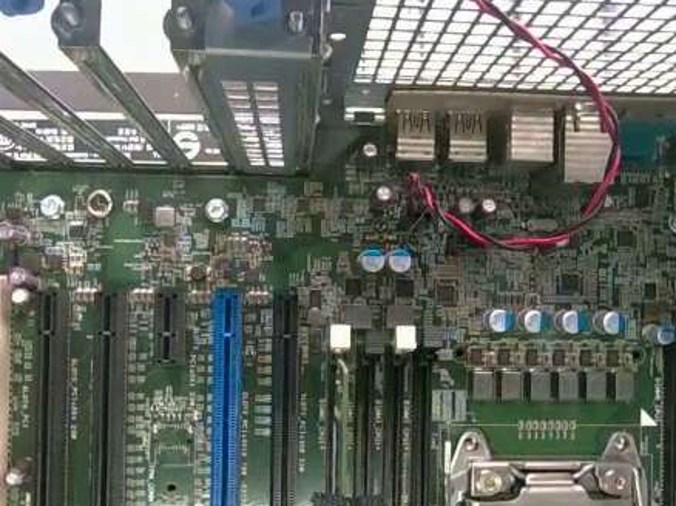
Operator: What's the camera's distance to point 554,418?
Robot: 221 millimetres
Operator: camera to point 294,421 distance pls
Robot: 212 millimetres
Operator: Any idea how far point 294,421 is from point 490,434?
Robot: 71 millimetres
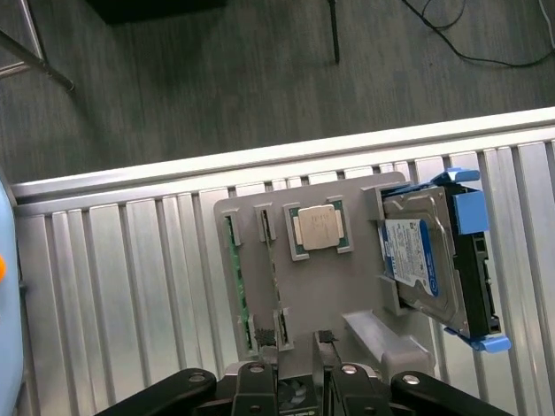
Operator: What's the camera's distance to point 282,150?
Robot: 382 millimetres
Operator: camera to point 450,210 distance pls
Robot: 226 millimetres
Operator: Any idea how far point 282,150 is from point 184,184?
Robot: 113 millimetres
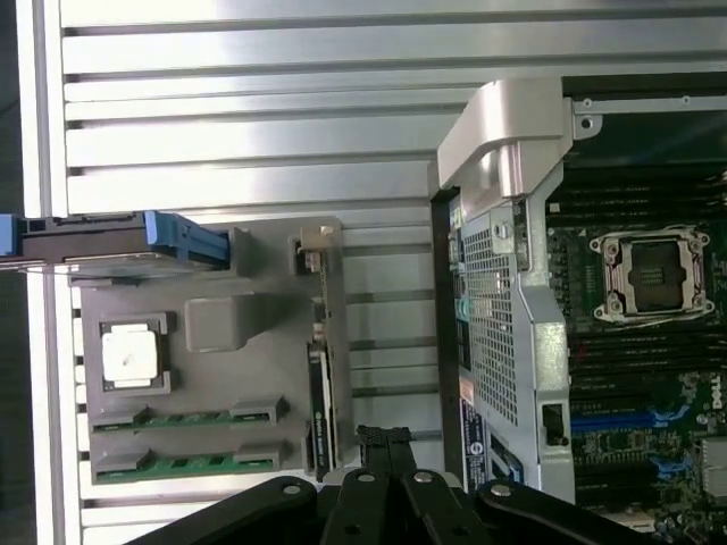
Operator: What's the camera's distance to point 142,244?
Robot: 221 millimetres
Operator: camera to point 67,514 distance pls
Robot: 369 millimetres
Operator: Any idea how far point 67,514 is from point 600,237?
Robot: 499 millimetres
